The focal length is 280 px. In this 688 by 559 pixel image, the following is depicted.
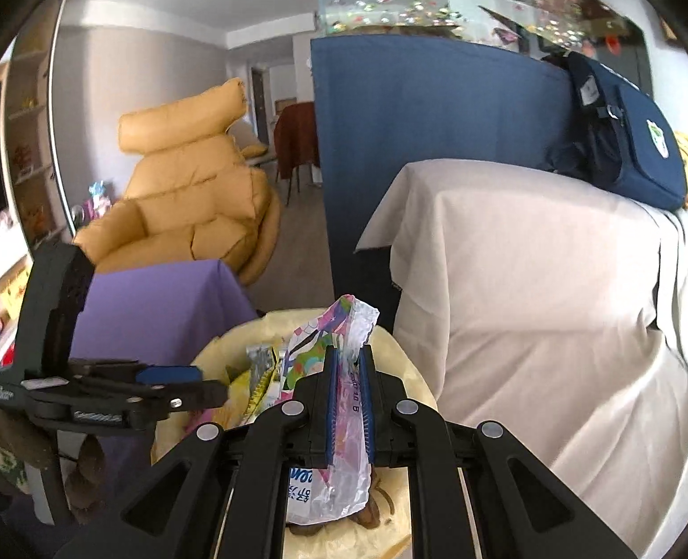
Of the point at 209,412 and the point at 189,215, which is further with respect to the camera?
the point at 189,215

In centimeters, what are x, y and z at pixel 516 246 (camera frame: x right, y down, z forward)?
(20.7, -4.1, 28.4)

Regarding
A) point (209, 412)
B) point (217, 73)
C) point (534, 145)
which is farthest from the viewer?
point (217, 73)

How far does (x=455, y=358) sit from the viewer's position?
12.94 inches

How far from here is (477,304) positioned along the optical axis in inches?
12.99

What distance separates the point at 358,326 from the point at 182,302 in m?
0.35

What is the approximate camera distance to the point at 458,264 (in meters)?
0.30

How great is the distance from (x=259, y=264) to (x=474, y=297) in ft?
1.82

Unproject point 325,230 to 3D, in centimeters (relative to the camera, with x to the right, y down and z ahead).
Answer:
(-13.4, -34.8, 193.1)

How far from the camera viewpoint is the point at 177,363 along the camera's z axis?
0.931 feet

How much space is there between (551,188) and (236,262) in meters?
0.66

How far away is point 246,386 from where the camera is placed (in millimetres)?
215

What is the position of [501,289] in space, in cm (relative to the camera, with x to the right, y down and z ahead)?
(20.2, 1.2, 31.3)

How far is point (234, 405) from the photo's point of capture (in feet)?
0.65

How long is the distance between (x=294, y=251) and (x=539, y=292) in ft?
4.98

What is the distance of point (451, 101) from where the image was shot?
415 millimetres

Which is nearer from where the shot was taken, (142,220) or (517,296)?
(517,296)

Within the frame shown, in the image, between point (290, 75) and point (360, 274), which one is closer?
point (360, 274)

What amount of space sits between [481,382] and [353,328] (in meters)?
0.24

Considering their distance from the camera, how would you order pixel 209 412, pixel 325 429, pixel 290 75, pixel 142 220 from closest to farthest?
pixel 325 429 → pixel 209 412 → pixel 142 220 → pixel 290 75

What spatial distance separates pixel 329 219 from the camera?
0.58 m

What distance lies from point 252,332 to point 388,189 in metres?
0.38

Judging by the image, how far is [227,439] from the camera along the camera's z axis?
66mm
